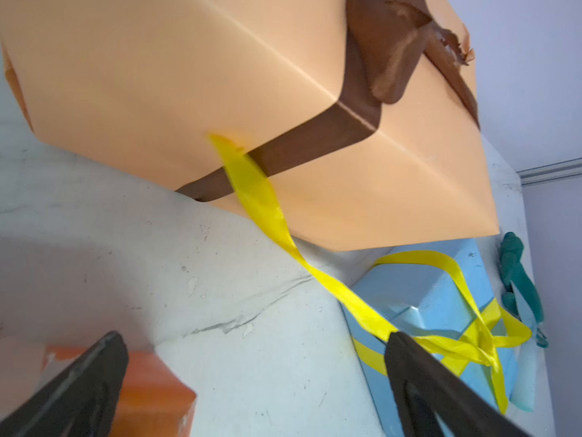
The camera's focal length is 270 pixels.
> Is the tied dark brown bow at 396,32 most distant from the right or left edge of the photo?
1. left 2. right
1. left
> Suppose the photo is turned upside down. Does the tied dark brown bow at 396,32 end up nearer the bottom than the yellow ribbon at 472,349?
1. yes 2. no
1. yes
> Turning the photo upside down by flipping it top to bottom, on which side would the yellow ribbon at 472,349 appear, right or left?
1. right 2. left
1. right
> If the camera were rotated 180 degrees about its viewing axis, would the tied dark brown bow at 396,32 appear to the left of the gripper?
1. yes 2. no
1. yes
